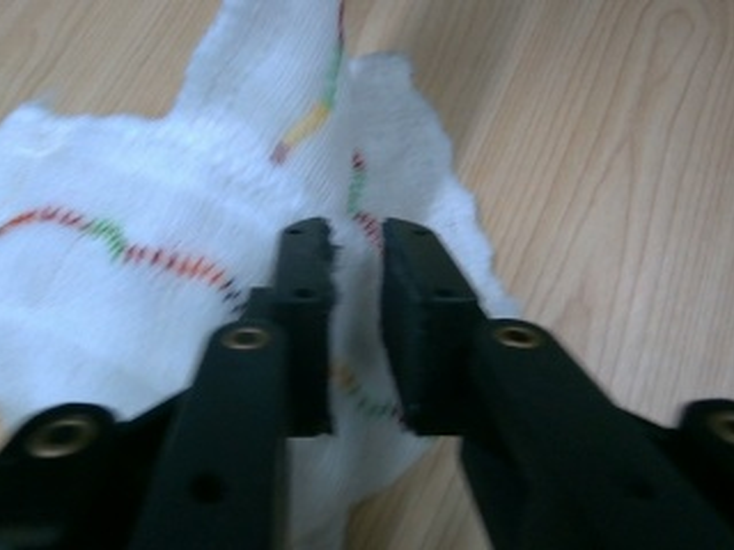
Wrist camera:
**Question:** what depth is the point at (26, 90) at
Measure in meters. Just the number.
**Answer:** 0.186

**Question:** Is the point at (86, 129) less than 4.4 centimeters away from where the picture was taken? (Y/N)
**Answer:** N

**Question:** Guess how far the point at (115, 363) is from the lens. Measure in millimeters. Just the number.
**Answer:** 75

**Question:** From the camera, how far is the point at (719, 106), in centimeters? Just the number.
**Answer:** 15.2

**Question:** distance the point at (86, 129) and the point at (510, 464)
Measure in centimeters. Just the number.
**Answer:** 9.6

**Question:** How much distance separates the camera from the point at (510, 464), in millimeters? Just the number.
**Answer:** 65

